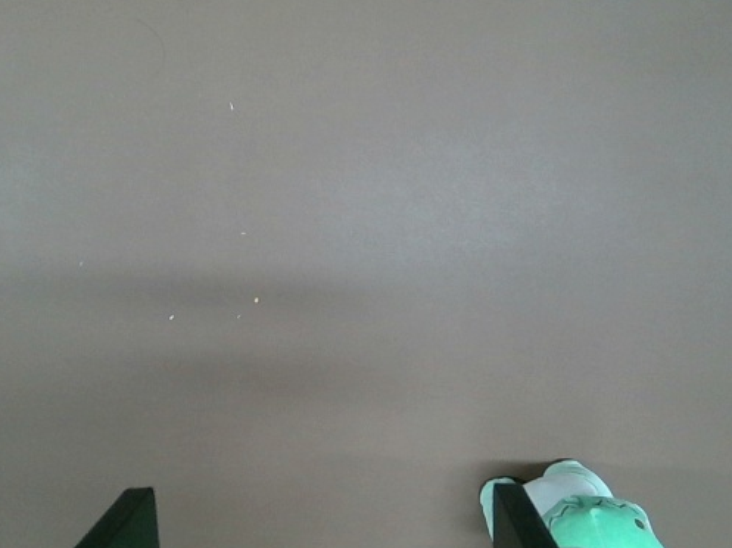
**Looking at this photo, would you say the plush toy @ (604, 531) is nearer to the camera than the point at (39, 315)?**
yes

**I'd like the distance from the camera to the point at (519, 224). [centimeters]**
53.1 cm

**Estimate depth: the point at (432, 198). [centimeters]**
52.9 cm

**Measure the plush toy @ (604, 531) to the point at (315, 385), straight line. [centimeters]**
27.2 cm

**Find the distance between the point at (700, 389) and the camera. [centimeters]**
54.1 cm

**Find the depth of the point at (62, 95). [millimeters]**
522 mm

